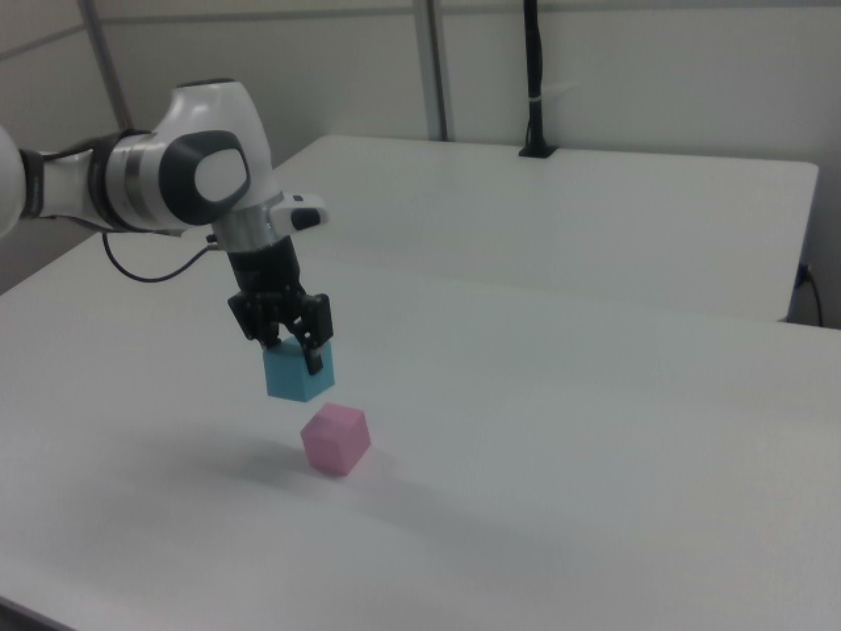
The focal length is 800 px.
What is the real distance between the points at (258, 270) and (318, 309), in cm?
8.2
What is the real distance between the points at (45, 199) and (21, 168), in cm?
15.1
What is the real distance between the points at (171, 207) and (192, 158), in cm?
5.1
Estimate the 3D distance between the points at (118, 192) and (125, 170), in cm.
2.4
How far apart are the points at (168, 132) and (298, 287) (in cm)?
23.5
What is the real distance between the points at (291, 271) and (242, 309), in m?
0.101
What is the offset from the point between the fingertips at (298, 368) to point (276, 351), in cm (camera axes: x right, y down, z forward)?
-2.9, -2.1, 0.4
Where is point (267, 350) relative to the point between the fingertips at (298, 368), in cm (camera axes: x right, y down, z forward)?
-3.8, -2.3, -0.5
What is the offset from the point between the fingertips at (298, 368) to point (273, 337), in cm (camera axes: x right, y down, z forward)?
-3.1, -3.9, 0.0
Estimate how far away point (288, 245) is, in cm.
91.4
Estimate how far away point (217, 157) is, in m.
0.784
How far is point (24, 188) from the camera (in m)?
0.620
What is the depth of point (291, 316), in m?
0.939
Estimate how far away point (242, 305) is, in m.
0.980
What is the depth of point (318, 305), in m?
0.917
